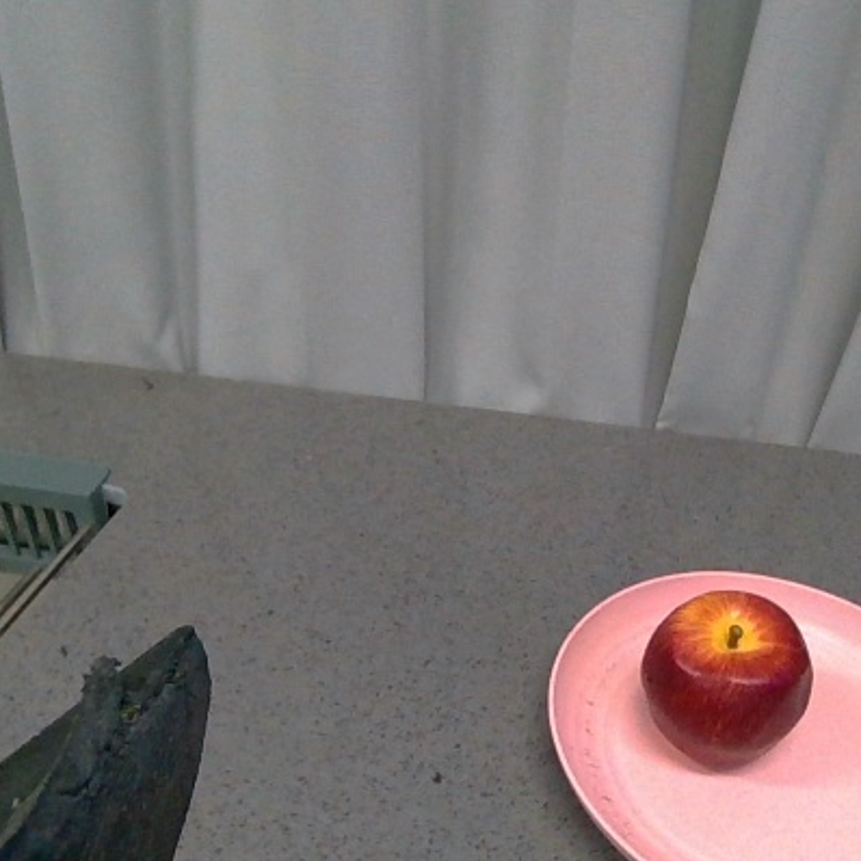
Input: If you stood in front of the camera, facing it, which way, left or right, would you turn your head to look straight at the apple?
a: right
b: left
Output: b
Input: To slide the plate located at x=829, y=846 away from the centre of the photo, which side of it should I push, left or right?
a: right
b: left
Output: b
